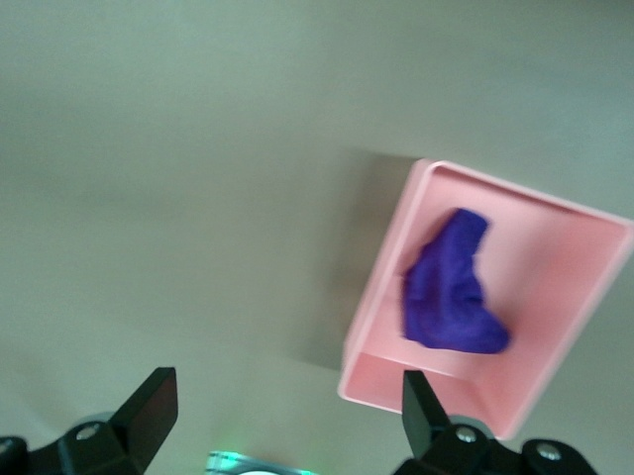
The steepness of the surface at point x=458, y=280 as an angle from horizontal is 21°.
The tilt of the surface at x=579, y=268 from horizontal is 88°.
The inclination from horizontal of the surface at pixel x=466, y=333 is 13°.
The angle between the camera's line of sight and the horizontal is 70°.
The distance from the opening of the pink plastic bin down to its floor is 9 centimeters.
